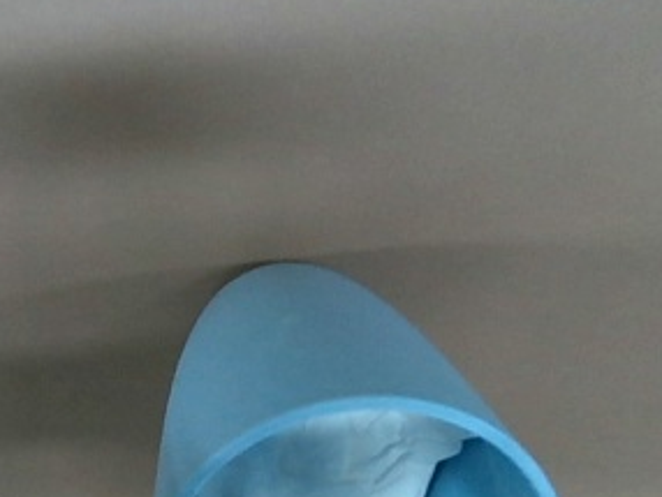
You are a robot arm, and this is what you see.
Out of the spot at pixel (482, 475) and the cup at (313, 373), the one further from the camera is the spot at pixel (482, 475).
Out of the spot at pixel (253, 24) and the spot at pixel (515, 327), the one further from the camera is the spot at pixel (515, 327).
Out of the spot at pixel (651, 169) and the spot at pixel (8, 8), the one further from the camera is the spot at pixel (651, 169).
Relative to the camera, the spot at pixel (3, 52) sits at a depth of 22.2cm.
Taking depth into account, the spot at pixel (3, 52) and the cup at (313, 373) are 12.2cm apart.
